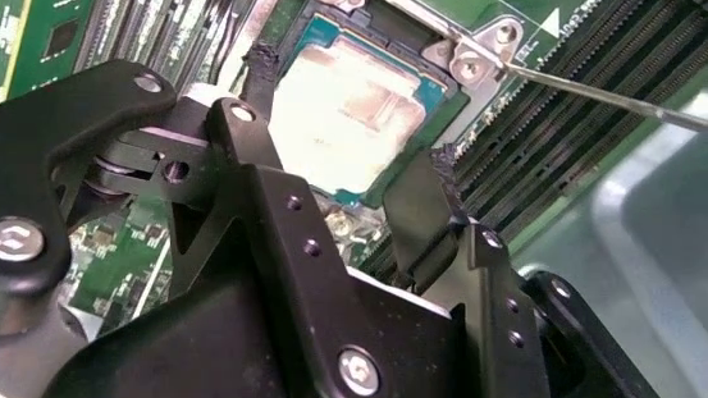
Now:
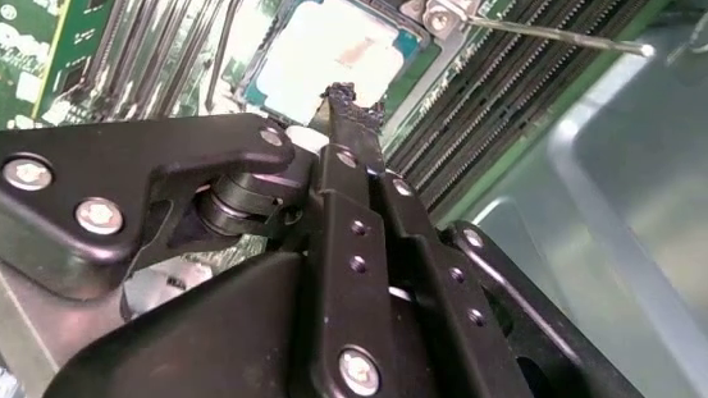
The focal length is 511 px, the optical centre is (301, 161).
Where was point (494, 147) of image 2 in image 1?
[528, 208]
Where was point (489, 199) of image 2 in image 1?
[519, 264]
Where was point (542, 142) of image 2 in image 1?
[584, 201]
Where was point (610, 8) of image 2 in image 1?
[675, 54]
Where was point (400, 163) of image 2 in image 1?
hidden
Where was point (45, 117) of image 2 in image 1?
hidden
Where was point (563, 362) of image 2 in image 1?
on the gripper
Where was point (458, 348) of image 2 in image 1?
on the gripper
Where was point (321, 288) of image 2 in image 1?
on the gripper
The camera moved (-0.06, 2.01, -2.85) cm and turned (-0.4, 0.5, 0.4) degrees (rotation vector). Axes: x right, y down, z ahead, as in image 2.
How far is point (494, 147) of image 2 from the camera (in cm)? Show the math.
Same point in image 1: (528, 208)
Lens distortion: small
Without the rotation = (528, 208) rotated by (0.4, -0.5, -0.4) degrees = (523, 203)
Disparity in y = 203 - 147 = 56 px
Pixels from centre = 203 - 161 = 42 px
Depth = (focal length × move down - pixels from centre × move ahead) / disparity = (511 × 2.01 - 42 × (-2.85)) / 56 = (1027.11 - (-119.7)) / 56 = 1146.81 / 56 = 20.5 cm
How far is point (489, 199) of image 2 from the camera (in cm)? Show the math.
Same point in image 1: (519, 264)
Lens distortion: small
Without the rotation = (519, 264) rotated by (0.4, -0.5, -0.4) degrees = (514, 258)
Disparity in y = 258 - 199 = 59 px
Pixels from centre = 258 - 161 = 97 px
Depth = (focal length × move down - pixels from centre × move ahead) / disparity = (511 × 2.01 - 97 × (-2.85)) / 59 = (1027.11 - (-276.45)) / 59 = 1303.56 / 59 = 22.1 cm
